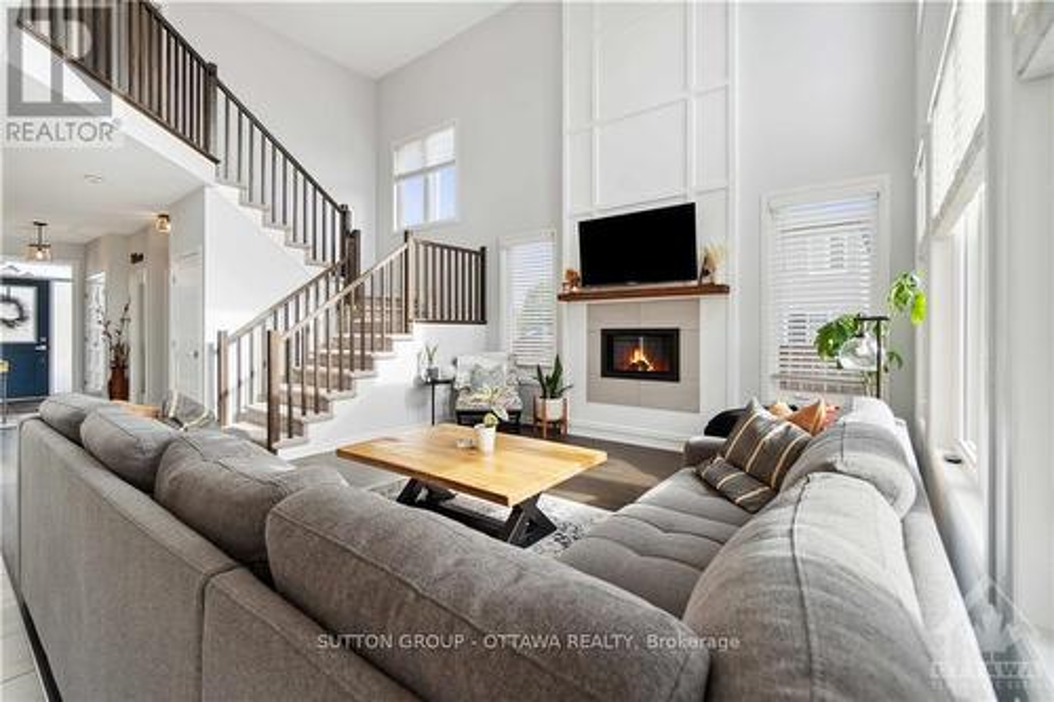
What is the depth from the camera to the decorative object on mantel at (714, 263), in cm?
439.8
